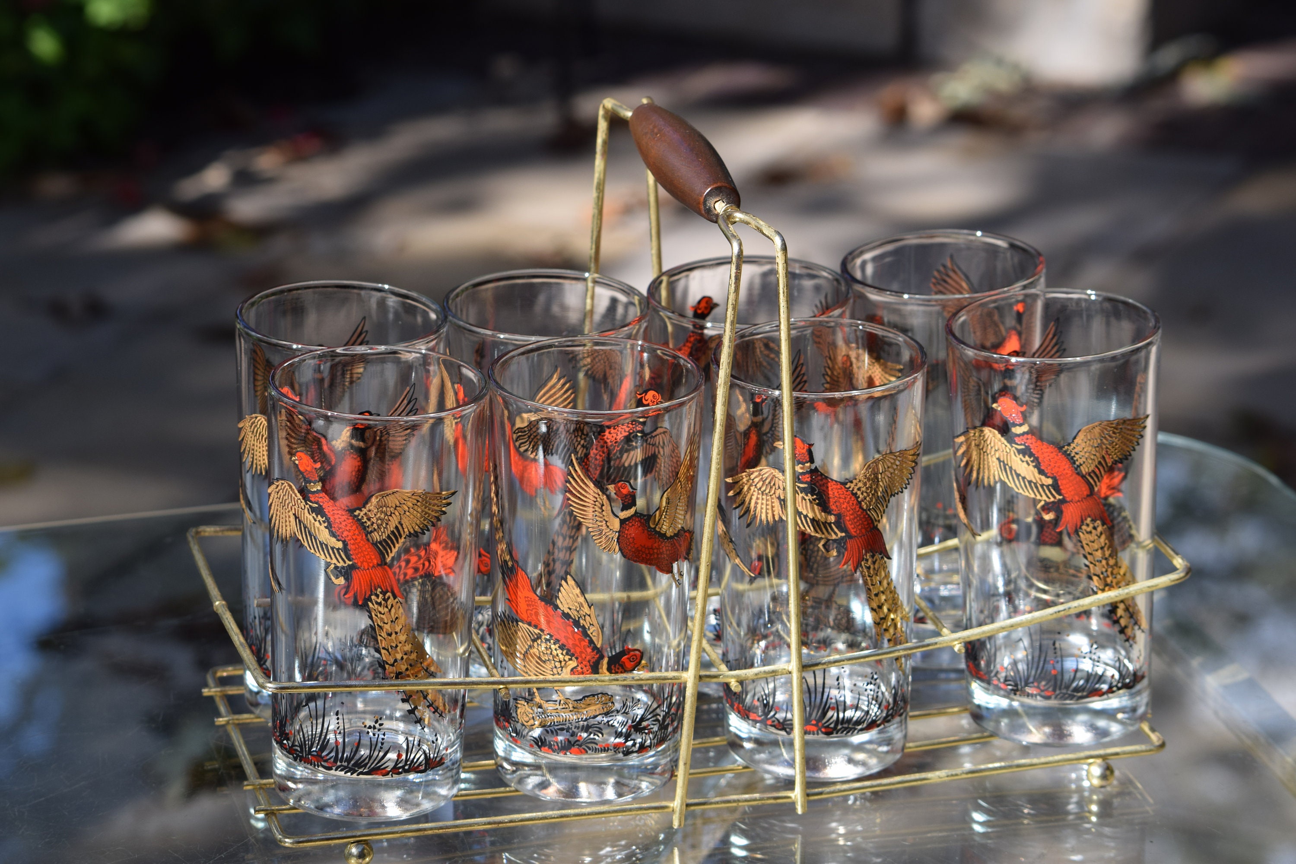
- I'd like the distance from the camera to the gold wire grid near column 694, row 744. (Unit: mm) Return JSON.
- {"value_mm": 727}
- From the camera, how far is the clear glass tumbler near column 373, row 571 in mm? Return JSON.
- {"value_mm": 661}
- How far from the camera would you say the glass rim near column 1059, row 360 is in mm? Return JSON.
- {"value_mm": 686}
